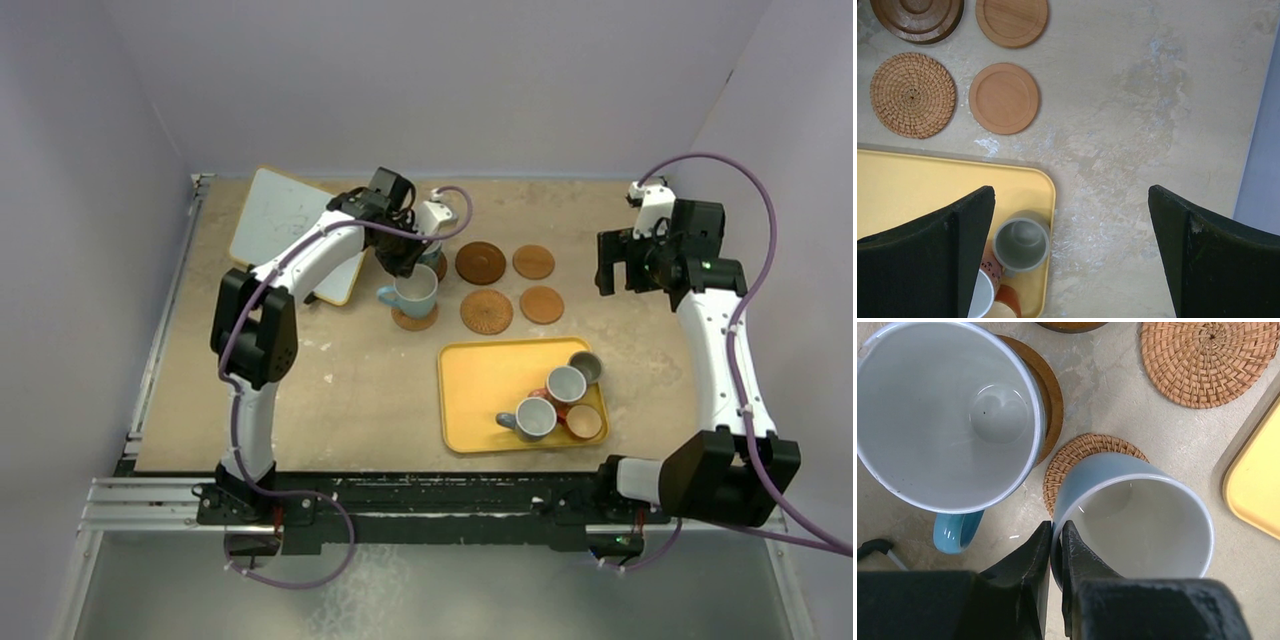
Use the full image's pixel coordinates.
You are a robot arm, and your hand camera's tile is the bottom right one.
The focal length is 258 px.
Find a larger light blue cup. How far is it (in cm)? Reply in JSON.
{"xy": [949, 414], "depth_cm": 17.0}
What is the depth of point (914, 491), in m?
0.119
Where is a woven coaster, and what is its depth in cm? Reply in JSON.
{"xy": [1075, 451], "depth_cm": 21.9}
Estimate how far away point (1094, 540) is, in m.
0.205
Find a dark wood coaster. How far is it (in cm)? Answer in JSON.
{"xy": [1052, 405], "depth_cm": 20.3}
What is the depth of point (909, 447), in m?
0.129
